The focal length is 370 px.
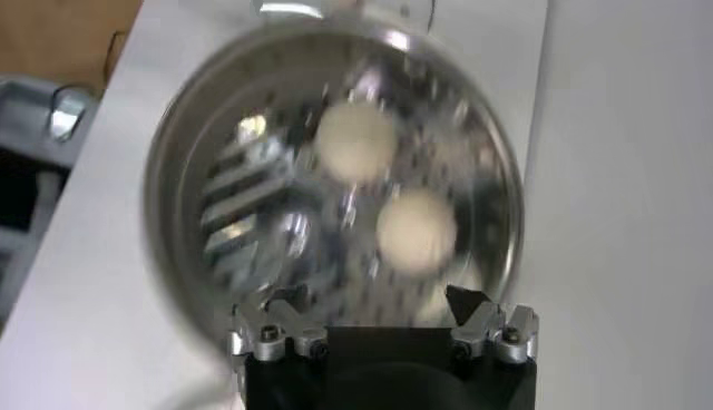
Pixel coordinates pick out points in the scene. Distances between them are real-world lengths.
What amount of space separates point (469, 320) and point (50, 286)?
18.82 inches

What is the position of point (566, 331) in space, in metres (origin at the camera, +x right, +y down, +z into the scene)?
(0.293, 0.178, 0.516)

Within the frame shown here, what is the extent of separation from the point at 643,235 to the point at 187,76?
2.284 feet

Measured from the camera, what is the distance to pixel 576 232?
1.768 ft

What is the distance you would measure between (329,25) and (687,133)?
0.622 metres

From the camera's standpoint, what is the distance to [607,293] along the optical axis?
52.8 centimetres

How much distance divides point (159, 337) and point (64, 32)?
98.4 centimetres

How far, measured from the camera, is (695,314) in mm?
543

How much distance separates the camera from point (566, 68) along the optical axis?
583 millimetres

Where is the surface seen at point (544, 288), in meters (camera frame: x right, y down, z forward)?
(0.263, 0.116, 0.519)

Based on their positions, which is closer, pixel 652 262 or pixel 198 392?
pixel 198 392

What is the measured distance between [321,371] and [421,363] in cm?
3.9

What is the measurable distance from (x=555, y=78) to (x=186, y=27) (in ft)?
1.845

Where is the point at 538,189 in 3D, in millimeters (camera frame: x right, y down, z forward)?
(265, -25, 541)

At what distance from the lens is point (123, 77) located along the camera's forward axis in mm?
466

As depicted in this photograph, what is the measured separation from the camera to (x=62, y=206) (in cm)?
43.1

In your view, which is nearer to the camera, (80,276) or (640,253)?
(80,276)

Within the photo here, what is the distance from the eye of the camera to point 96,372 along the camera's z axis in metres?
0.412

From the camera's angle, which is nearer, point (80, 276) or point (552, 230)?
point (80, 276)

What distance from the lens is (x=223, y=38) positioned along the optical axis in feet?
1.637

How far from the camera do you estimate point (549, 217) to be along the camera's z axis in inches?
21.02
